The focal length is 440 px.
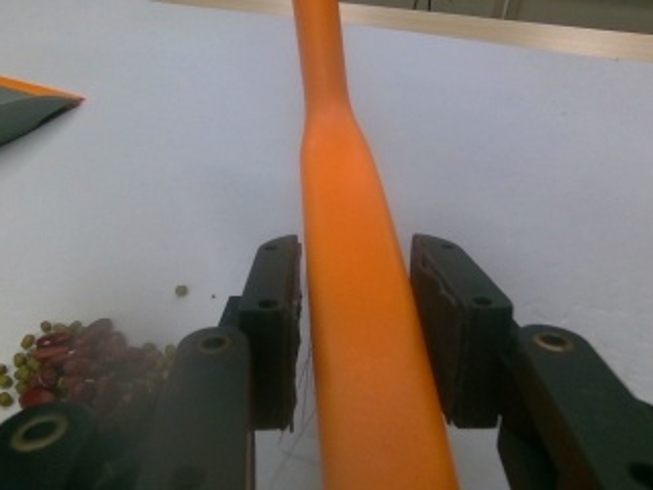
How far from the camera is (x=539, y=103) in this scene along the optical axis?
267mm

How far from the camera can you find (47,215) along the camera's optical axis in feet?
0.71

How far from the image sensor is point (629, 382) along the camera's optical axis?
148 mm

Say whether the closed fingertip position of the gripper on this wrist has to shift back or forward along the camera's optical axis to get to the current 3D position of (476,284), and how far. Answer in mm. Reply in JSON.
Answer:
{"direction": "back", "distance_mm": 32}

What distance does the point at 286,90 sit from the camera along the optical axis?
0.29m

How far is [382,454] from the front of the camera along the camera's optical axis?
6.9cm

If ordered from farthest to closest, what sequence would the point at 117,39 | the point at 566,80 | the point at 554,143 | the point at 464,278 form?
1. the point at 117,39
2. the point at 566,80
3. the point at 554,143
4. the point at 464,278

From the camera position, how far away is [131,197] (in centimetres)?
22.4

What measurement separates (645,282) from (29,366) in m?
0.24

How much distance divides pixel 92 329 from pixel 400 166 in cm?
16.1

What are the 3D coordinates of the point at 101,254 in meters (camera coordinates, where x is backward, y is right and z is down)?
(-0.197, -0.102, 0.004)

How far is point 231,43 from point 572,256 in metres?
0.29

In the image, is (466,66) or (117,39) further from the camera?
(117,39)

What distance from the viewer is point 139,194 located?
0.22 metres

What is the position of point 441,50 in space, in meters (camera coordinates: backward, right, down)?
(-0.323, 0.084, -0.142)

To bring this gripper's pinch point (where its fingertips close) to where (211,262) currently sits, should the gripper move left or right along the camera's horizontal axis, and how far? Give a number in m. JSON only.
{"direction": "left", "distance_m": 0.056}

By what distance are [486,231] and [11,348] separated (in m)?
0.20

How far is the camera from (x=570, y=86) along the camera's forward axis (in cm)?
27.9

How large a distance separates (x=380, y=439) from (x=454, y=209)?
0.505ft

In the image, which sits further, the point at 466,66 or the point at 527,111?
the point at 466,66

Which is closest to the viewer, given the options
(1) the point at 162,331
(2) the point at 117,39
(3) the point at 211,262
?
(1) the point at 162,331

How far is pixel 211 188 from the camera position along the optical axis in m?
0.23

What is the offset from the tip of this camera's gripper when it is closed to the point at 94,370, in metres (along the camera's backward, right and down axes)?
(-0.039, -0.087, 0.036)

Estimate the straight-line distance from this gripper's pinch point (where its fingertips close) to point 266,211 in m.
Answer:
0.11

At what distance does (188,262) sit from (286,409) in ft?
0.41

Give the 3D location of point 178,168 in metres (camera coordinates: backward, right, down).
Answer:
(-0.238, -0.080, -0.042)

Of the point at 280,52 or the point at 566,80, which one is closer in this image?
the point at 566,80
